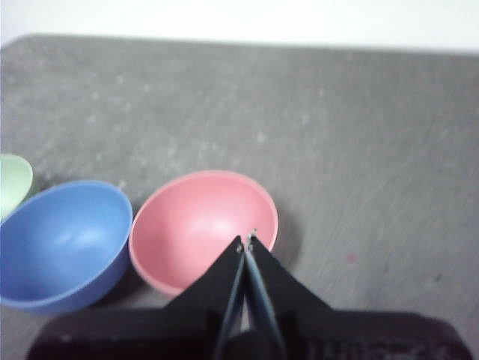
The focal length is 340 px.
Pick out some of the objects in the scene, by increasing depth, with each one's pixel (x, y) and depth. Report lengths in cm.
1. blue bowl: [62, 250], 39.6 cm
2. pink bowl: [182, 228], 40.1 cm
3. green bowl: [16, 182], 45.1 cm

